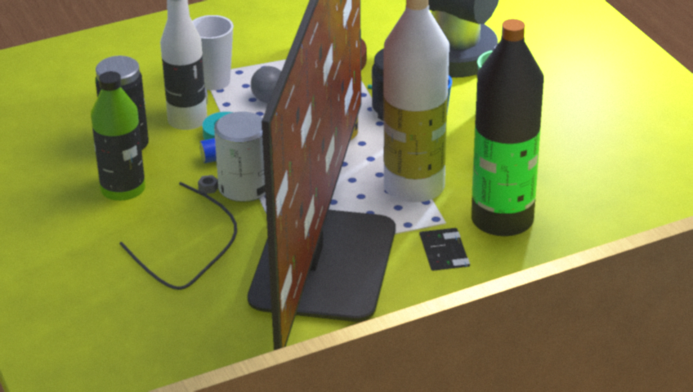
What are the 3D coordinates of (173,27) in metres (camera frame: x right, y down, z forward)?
(-0.251, -0.245, 2.332)

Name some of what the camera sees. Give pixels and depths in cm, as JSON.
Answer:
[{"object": "monitor", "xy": [308, 180], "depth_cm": 195.7}, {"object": "cup", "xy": [216, 50], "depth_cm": 245.5}]

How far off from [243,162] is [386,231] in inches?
8.70

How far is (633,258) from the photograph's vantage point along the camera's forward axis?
5.945ft

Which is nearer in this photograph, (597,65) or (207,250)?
(207,250)

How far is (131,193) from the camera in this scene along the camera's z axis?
2282mm

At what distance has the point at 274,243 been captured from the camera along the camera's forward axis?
5.866 ft

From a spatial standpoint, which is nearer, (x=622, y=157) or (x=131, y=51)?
(x=622, y=157)

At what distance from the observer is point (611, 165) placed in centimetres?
233.8

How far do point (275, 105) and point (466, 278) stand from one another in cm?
52.2

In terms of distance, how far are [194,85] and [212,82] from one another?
115 mm

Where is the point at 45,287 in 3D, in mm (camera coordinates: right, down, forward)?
(-400, 121, 2134)

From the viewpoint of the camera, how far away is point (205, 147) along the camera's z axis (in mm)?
2330

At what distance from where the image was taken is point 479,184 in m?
2.179

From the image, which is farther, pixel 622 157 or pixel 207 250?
pixel 622 157

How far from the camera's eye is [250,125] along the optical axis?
2.233 m

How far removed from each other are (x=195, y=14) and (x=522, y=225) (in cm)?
77.9

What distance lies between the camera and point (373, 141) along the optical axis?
2389 mm
